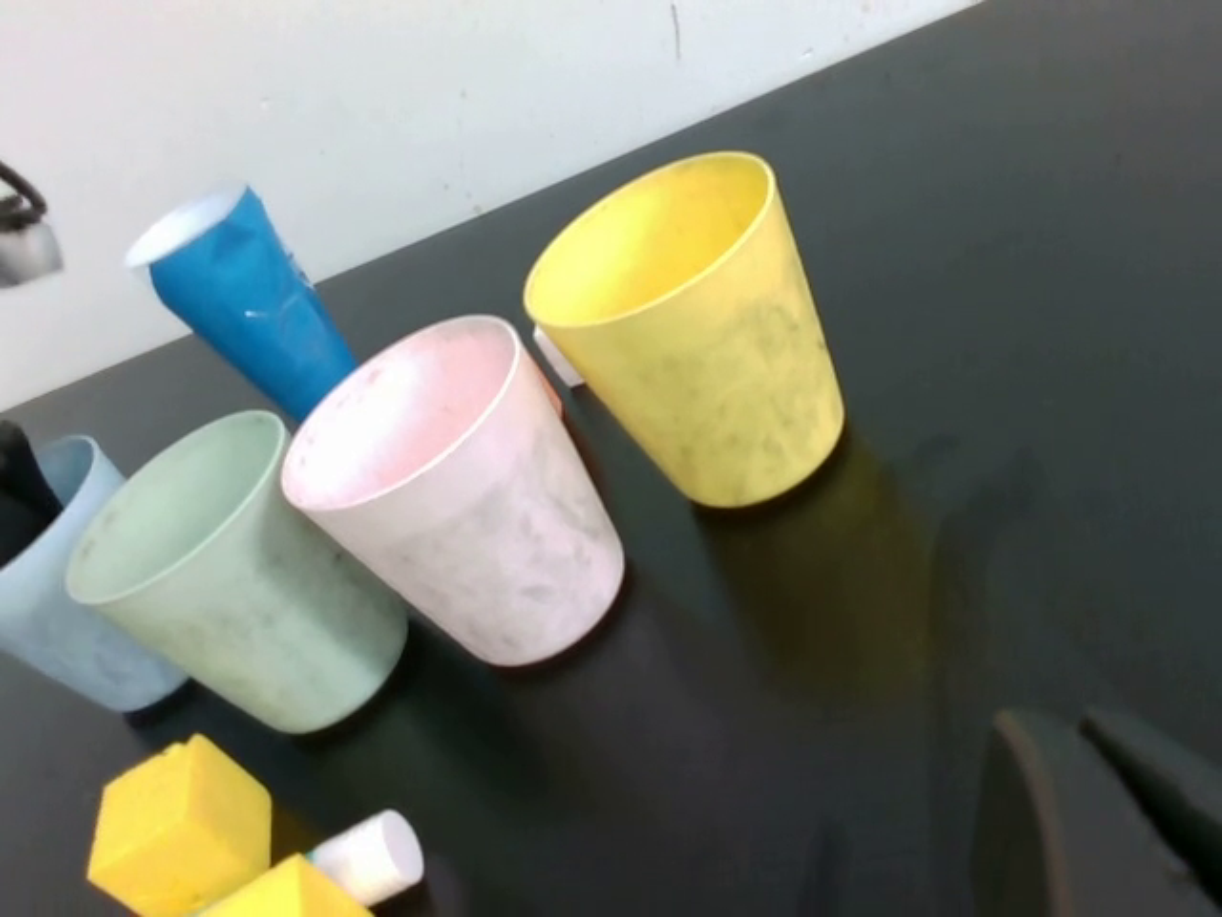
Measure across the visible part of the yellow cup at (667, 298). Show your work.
True size ≈ 10.3 cm
Endpoints: (630, 182), (735, 509)
Size in the image = √((735 - 630)² + (509 - 182)²) = 343 px
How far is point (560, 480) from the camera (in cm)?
30.6
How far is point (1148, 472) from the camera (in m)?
0.279
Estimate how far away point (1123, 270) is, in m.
0.333
